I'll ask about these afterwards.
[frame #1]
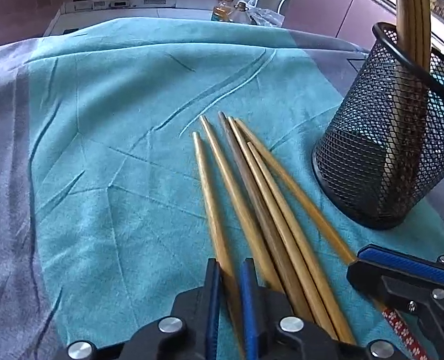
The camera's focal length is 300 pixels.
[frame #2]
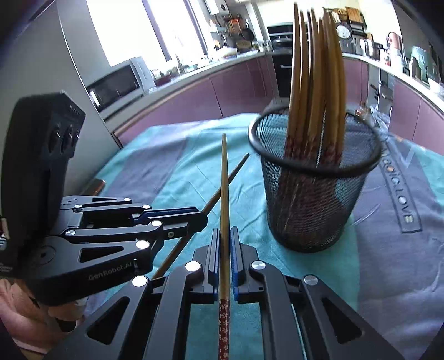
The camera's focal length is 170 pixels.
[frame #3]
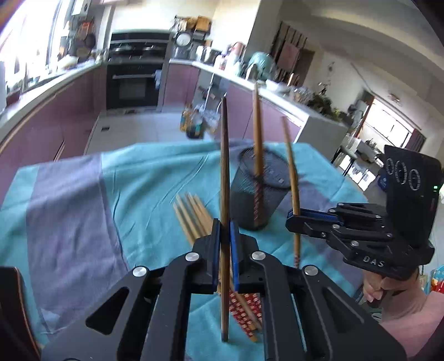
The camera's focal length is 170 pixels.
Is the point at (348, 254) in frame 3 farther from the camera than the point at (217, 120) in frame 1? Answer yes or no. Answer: no
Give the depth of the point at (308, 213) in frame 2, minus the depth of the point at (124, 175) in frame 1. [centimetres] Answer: -5.2 cm
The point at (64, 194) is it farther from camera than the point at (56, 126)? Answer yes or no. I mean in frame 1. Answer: no
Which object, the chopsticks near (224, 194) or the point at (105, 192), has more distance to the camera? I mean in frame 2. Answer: the point at (105, 192)
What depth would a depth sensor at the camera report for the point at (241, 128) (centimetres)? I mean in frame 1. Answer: 18.3 cm
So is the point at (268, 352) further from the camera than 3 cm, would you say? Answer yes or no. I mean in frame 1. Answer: yes
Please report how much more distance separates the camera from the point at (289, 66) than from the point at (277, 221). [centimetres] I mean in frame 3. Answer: 280.6 cm
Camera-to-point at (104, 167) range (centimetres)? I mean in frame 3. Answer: 23.7 cm
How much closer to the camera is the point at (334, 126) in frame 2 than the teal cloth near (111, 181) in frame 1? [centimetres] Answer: 4.7 cm
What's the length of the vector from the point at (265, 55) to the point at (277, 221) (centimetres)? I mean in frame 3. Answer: 176.8 cm
